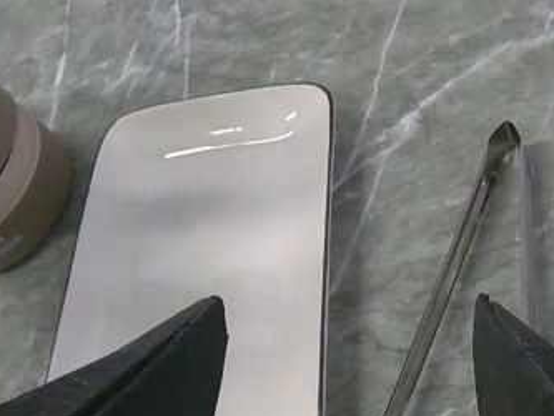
The white plate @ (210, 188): still ahead of the fingertips after they advance 40 cm in the direction they face?
no
Where is the white plate left-right relative to the gripper fingers, and how far (centimeters)? Answer in a sentence.
It's 9.1 cm left.
